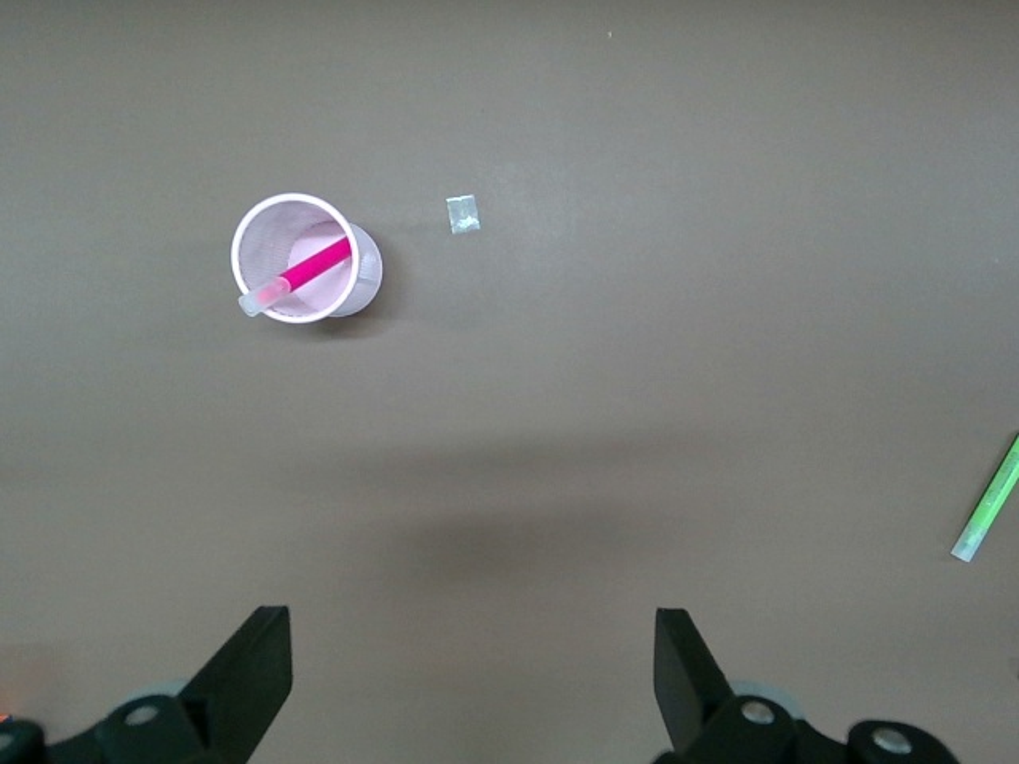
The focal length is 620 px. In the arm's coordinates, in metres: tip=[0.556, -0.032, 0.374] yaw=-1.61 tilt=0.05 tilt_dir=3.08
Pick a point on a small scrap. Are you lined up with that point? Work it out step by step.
Small scrap: pixel (462, 214)
Spot straight below the gripper: (503, 400)
Gap right in the image ≈ -0.030 m
Gap up in the image ≈ 0.159 m
Image right, in the arm's axes = (cos(yaw), sin(yaw)) = (cos(-1.61), sin(-1.61)) = (-0.039, -0.999)
Image up, in the arm's axes = (-sin(yaw), cos(yaw)) = (0.999, -0.039)
Move = gap right · image right + gap up · image up = -0.030 · (-0.039, -0.999) + 0.159 · (0.999, -0.039) = (0.160, 0.024) m
Goal = tip + move = (0.556, -0.032) + (0.160, 0.024) = (0.716, -0.008) m
Length of the move = √(0.160² + 0.024²) = 0.162 m
Lined up (within 0.02 m)? 0.162 ≥ 0.02, so no
